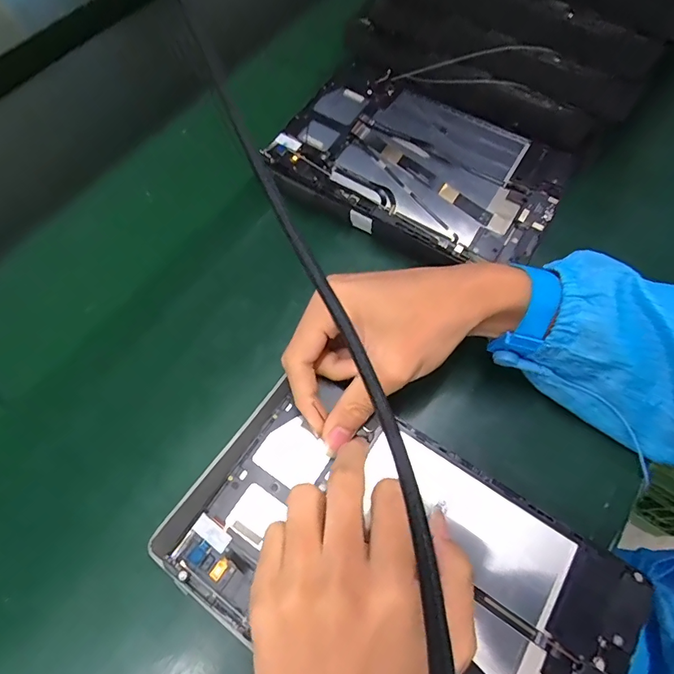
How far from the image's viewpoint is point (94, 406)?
1.078ft

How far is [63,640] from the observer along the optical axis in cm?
26.2

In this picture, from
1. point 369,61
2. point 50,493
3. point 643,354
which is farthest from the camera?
point 369,61

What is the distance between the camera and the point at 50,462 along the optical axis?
0.312 m

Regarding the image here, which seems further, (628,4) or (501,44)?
(501,44)

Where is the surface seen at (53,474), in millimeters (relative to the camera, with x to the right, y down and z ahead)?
(-203, 98, 308)

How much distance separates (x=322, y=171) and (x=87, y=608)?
1.172 ft

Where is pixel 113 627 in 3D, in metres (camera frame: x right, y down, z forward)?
(-0.137, 0.179, 0.265)

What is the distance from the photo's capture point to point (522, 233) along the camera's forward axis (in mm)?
346

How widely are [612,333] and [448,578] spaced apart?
0.559 ft

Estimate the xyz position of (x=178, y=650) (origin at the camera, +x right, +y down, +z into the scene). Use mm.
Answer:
(-95, 189, 259)

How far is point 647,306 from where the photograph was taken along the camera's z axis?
25.7cm

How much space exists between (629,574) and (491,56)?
391mm

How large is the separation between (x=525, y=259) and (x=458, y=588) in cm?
23.6

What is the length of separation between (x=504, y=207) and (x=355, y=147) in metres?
0.138

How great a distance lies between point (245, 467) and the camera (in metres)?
0.275

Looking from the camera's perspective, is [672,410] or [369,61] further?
[369,61]

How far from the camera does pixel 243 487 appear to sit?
0.269 m

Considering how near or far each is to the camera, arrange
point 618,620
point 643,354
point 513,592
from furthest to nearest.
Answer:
point 513,592
point 643,354
point 618,620

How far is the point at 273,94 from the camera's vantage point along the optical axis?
1.729ft

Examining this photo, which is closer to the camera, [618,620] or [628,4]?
[618,620]

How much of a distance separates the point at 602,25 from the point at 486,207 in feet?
0.481

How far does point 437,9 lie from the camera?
14.66 inches
